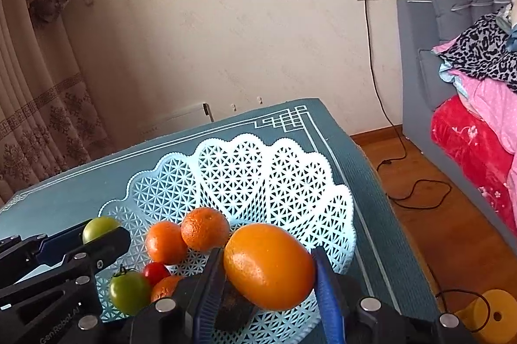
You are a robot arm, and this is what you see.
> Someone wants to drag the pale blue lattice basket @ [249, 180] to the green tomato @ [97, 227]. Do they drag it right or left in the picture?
Left.
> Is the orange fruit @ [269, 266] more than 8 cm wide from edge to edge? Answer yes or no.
No.
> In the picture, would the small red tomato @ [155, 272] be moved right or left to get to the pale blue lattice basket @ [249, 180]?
Right.
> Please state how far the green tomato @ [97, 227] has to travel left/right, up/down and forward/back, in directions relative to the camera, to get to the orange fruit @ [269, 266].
Right by 11 cm, down by 0 cm and back by 5 cm.
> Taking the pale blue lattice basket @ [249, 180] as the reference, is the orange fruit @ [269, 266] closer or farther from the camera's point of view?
Closer.
